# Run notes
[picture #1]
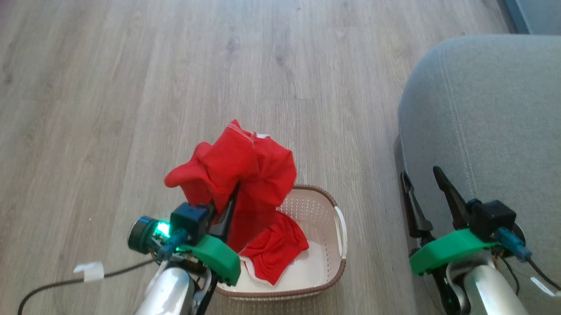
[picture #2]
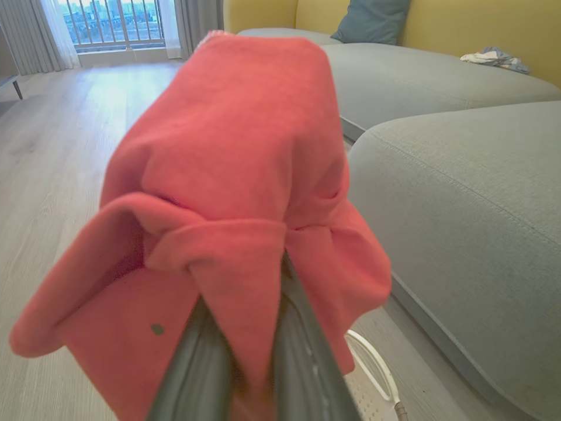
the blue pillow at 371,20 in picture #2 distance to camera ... 159.5cm
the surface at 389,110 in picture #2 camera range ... 107.7cm
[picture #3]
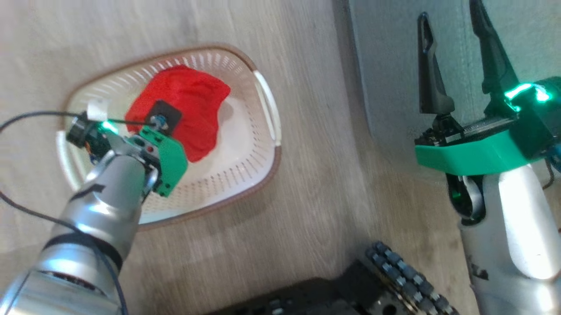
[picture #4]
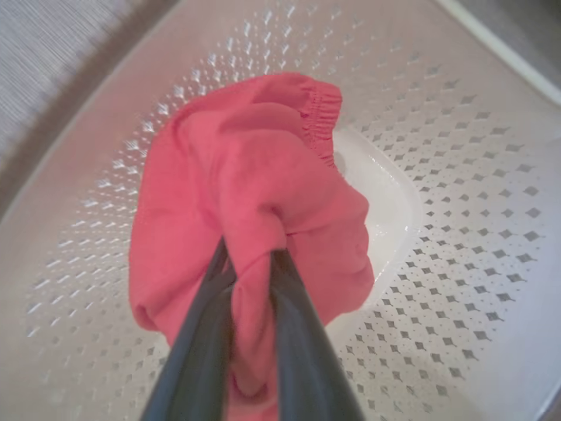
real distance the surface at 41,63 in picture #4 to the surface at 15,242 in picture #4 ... 16.6cm
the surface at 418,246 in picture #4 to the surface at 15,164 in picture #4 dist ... 35.6cm
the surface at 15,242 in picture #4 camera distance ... 23.2cm
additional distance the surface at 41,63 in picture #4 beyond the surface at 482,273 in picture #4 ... 5.6cm
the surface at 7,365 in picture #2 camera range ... 50.4cm
